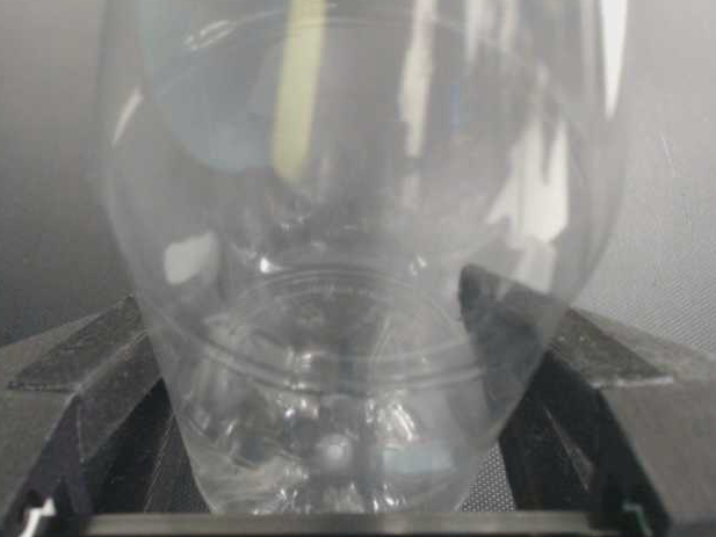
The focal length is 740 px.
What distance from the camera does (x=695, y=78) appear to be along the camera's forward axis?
0.255 meters

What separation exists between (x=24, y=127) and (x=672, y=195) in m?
0.197

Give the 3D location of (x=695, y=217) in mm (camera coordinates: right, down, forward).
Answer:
(103, -16, 226)

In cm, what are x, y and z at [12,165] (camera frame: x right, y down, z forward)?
(-9.8, -2.9, 20.7)

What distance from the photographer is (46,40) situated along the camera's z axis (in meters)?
0.234

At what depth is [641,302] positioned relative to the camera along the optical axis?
210mm

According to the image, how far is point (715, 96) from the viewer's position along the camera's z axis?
9.89 inches

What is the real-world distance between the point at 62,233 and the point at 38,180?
20mm

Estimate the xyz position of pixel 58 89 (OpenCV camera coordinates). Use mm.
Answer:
(-92, -55, 224)

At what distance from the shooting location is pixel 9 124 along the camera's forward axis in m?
0.215

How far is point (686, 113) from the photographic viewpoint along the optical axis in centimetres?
24.7

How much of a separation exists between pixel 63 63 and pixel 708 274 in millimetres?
207

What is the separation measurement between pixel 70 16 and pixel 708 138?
0.699ft

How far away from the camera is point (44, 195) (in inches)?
8.01

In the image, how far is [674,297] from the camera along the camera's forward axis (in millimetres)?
211

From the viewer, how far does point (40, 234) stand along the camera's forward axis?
196 millimetres
